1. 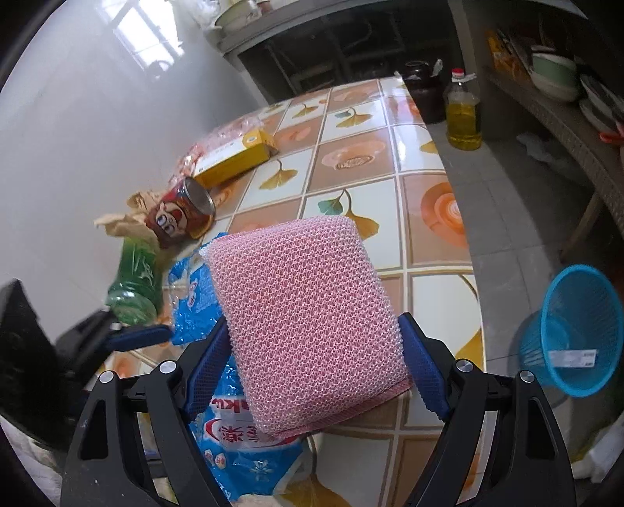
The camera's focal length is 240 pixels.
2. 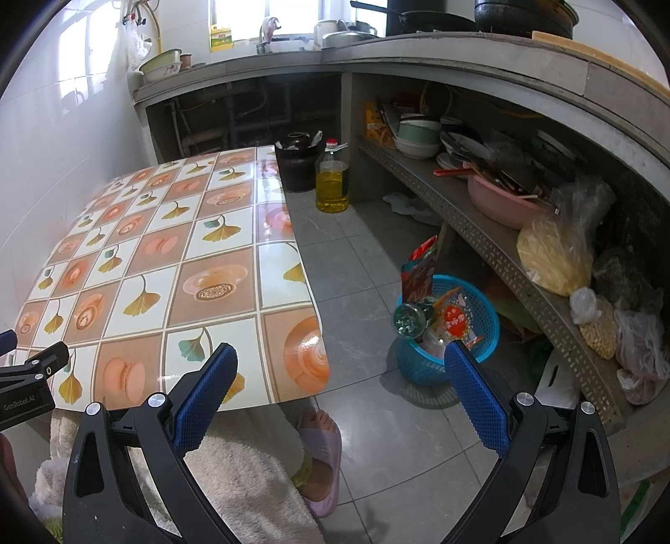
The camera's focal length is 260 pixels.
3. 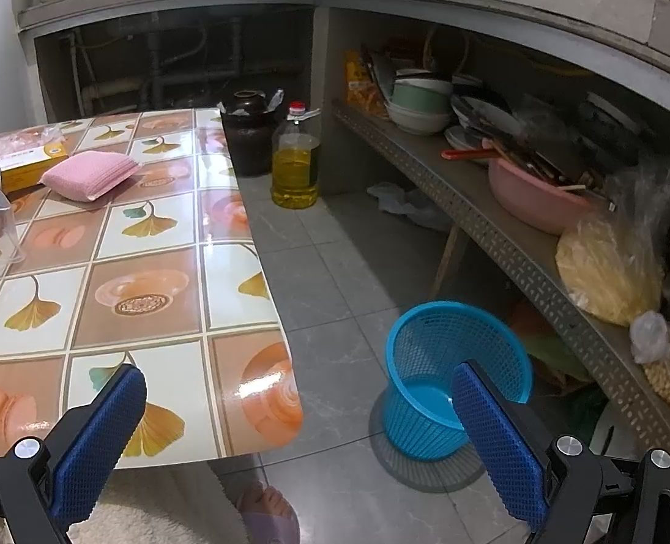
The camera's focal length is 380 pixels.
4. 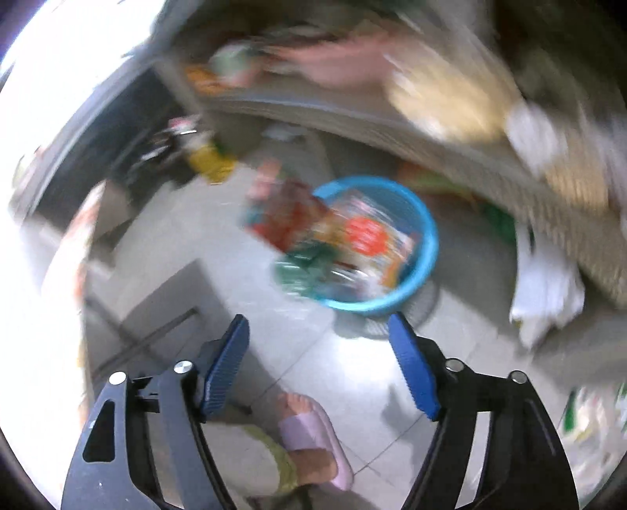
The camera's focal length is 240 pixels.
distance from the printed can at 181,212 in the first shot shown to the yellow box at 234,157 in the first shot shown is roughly 0.11 m
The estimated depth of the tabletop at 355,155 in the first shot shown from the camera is 0.25 m.
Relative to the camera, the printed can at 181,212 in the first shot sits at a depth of 0.26 m.
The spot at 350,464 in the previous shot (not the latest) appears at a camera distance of 0.63 m.
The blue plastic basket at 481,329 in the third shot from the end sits 0.57 m from the camera.
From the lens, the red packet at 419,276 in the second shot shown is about 0.52 m away.
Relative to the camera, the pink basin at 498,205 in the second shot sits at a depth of 0.51 m.
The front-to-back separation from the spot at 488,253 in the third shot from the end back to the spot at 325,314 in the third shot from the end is 0.30 m.
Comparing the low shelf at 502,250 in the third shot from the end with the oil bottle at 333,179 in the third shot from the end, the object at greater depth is the oil bottle.
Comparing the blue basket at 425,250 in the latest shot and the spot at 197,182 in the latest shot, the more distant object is the spot at 197,182 in the latest shot.
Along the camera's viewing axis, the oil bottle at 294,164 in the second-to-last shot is 1.19 m out.
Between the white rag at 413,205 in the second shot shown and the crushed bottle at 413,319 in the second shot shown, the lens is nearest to the crushed bottle.
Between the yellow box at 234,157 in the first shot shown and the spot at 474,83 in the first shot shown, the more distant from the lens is the spot at 474,83 in the first shot shown.
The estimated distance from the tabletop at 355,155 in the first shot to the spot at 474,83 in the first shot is 0.84 m.
